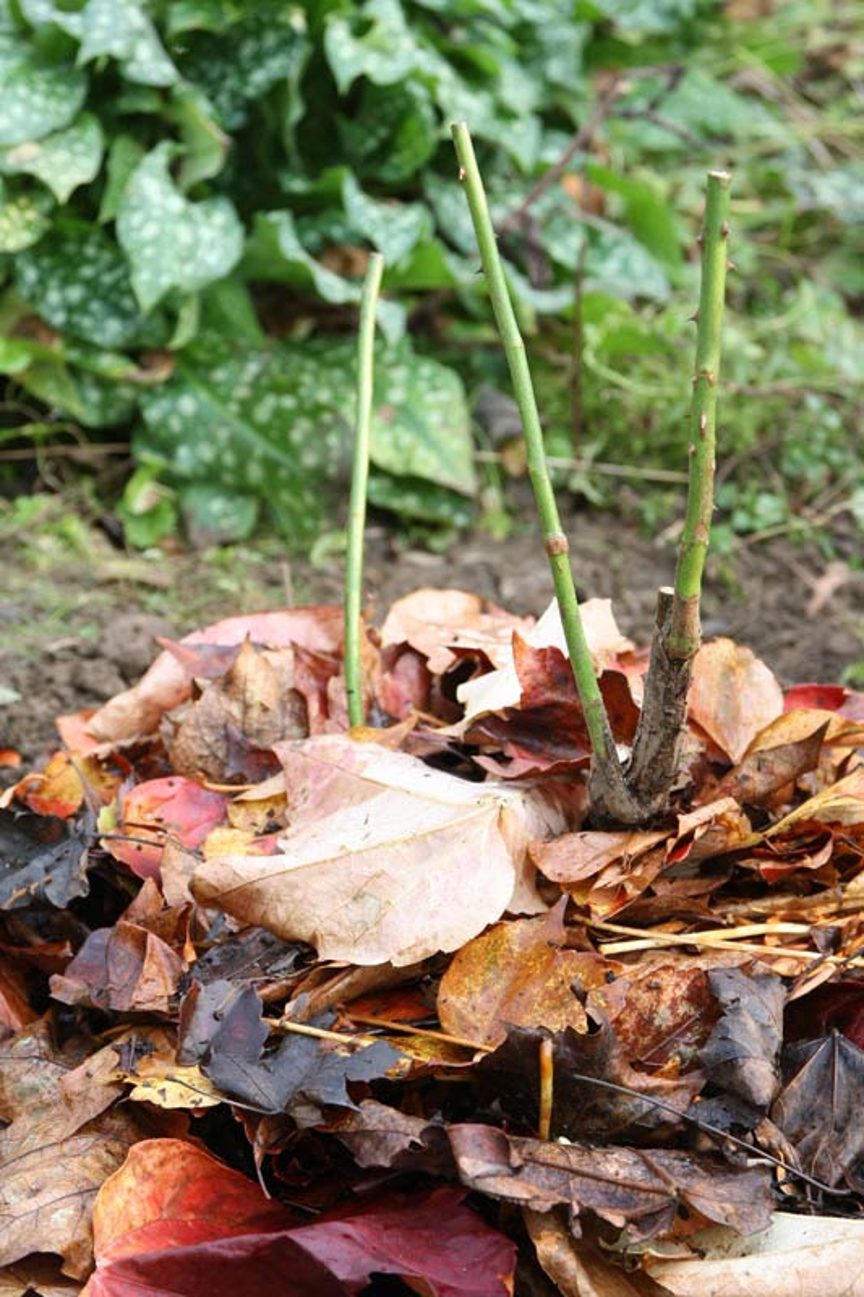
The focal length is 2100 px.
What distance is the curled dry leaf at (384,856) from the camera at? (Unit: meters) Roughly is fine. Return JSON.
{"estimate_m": 0.59}
